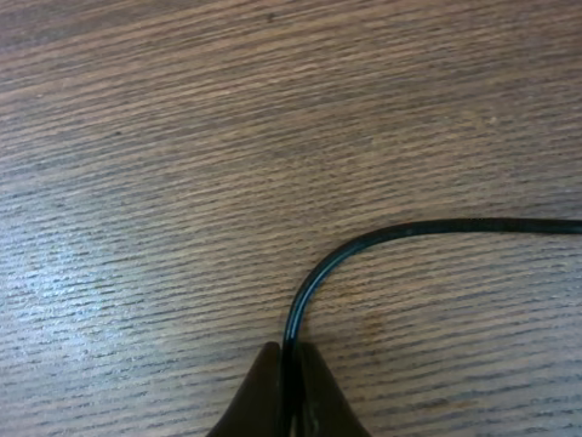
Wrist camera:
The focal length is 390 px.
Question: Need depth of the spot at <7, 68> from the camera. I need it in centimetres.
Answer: About 11.9 cm.

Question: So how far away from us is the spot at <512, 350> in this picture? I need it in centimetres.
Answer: Maybe 9.6 cm.

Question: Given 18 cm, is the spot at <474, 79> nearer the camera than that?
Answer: yes

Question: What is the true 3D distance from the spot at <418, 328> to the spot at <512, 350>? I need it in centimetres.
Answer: Around 2.3 cm, point to point.

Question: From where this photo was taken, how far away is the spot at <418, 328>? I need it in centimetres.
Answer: Approximately 9.9 cm.

